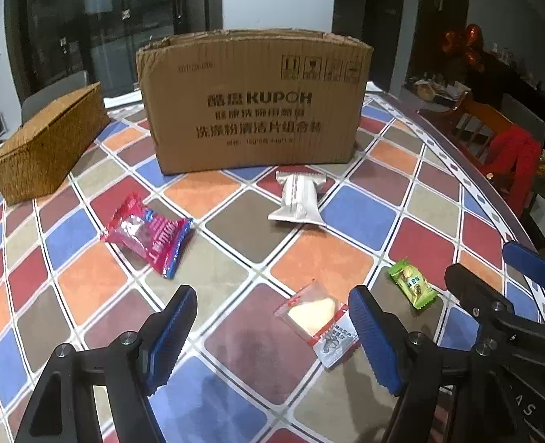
| distance camera to the spot at (305, 360) | 146 mm |
| the spot at (456, 334) distance to camera | 149 mm |
| range the white sachet located at (300, 199) to the checked tablecloth located at (235, 414) | 175 mm |
| less depth (the checked tablecloth located at (235, 414) vs the white sachet located at (300, 199)) | the checked tablecloth |
| excess range of the spot at (110, 65) relative to the open cardboard box located at (255, 106) | 875 mm |
| the counter located at (340, 260) distance from viewpoint | 202 mm |
